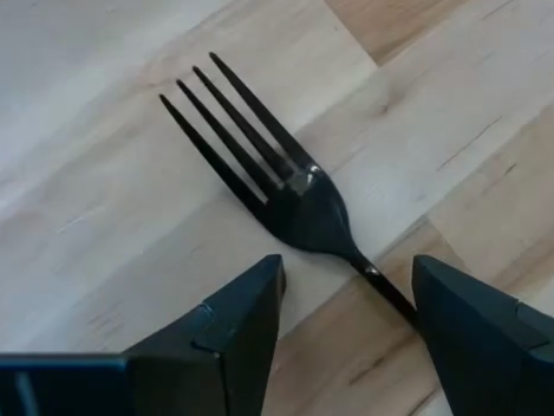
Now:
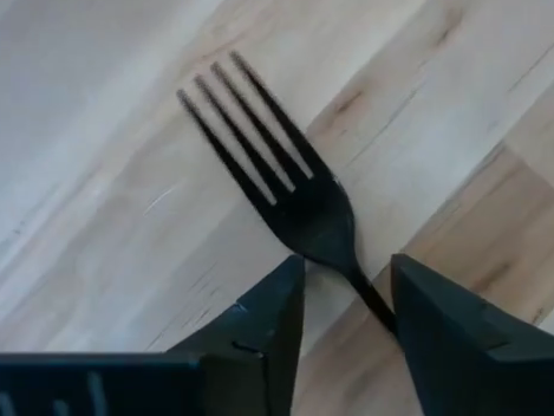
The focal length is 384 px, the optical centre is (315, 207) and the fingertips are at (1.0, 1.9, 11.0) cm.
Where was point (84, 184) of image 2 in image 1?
out of view
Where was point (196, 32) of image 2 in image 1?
[149, 58]
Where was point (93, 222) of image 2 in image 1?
out of view
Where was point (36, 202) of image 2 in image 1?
out of view
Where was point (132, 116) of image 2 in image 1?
[64, 134]
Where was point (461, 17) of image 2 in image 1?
[402, 96]
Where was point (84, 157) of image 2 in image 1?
out of view
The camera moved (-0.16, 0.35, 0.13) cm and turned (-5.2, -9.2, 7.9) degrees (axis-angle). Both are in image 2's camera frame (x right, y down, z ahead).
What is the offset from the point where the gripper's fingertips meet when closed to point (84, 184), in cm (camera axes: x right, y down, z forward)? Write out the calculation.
Same point in image 1: out of view, so can't triangulate
Depth ~ 9.9 cm
Right of the camera = (x - centre x) * depth / focal length = (84 - 315) * 9.9 / 384 = -6.0 cm
Down from the camera = (y - centre y) * depth / focal length = (184 - 207) * 9.9 / 384 = -0.6 cm
Offset = (right, down, depth) - fingertips = (-6.0, -0.6, 9.9) - (1.0, 1.9, 11.0) = (-7.0, -2.5, -1.1) cm
Is that point where the fingertips would close? no
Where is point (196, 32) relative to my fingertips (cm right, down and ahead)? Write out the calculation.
Same point in image 1: (149, 58)
Lens distortion: small
With the camera's turn undone = (149, 58) rotated by (5.2, 9.2, -7.9) degrees = (193, 47)
Shift in y = 47 - 32 = 15 px
Pixels from centre = 47 - 207 = -160 px
Depth = (focal length * move down - pixels from centre * move ahead) / shift = (384 * 0.35 - (-160) * 0.13) / 15 = (134.4 - (-20.8)) / 15 = 155.2 / 15 = 10.3 cm
Right of the camera = (x - centre x) * depth / focal length = (196 - 315) * 10.3 / 384 = -3.2 cm
Down from the camera = (y - centre y) * depth / focal length = (32 - 207) * 10.3 / 384 = -4.7 cm
Offset = (right, down, depth) - fingertips = (-3.2, -4.7, 10.3) - (1.0, 1.9, 11.0) = (-4.2, -6.6, -0.7) cm
Is that point where the fingertips would close? no
